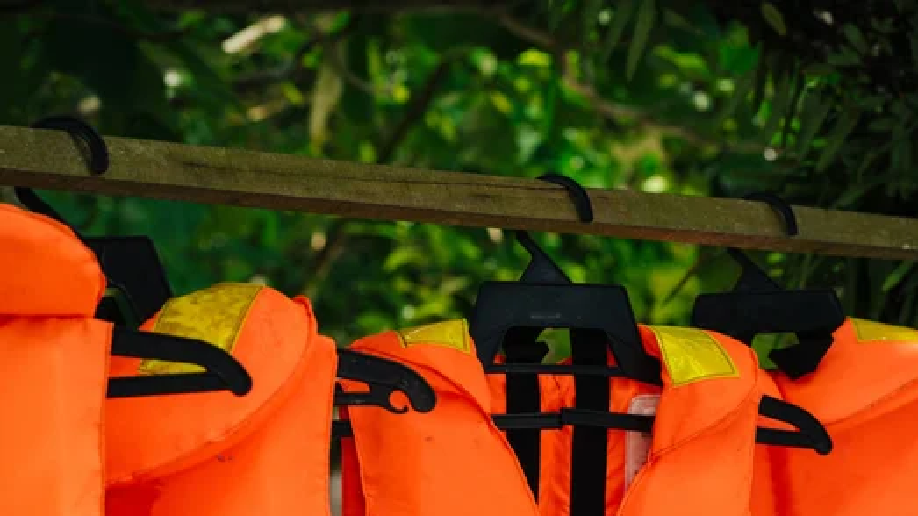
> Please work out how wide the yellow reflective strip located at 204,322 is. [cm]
Approximately 5.0 cm.
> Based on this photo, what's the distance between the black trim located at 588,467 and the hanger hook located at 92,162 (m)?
Approximately 0.486 m.
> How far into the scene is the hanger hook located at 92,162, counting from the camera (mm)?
Approximately 1685 mm.
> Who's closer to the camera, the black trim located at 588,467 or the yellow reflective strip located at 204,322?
The yellow reflective strip.
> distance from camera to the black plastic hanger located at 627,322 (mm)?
Approximately 1902 mm.
